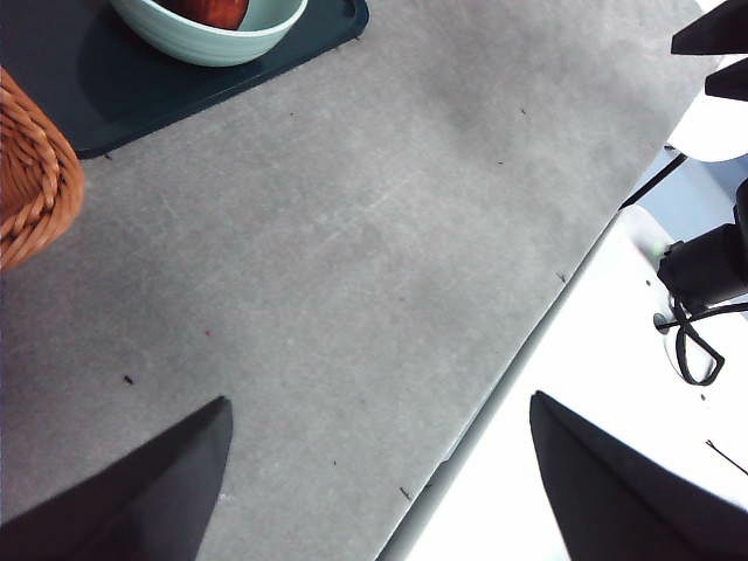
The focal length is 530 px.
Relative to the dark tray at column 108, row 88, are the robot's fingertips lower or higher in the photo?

lower

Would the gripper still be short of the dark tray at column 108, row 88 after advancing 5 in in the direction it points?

yep

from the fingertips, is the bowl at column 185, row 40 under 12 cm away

nope

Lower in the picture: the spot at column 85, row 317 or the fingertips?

the fingertips

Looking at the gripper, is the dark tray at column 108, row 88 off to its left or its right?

left

